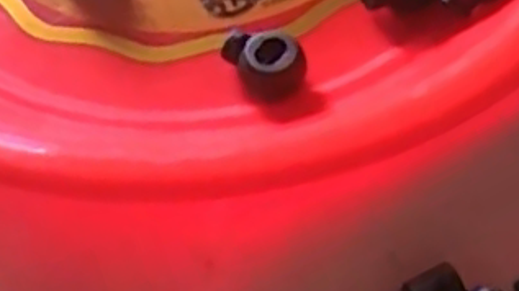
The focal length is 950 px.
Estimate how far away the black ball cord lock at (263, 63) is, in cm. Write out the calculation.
Endpoints: (221, 56), (305, 56)
Real size: about 2.3 cm
Apparent size = 305 - 221 = 84 px
Depth = focal length * real size / apparent size = 950 * 2.3 / 84 = 26.0 cm
